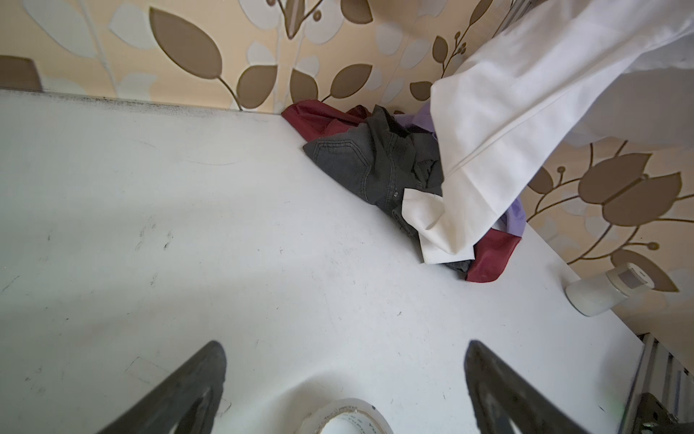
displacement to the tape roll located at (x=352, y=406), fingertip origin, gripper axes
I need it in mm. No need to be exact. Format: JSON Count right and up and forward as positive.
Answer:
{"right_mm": 7, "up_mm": -140, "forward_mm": 55}
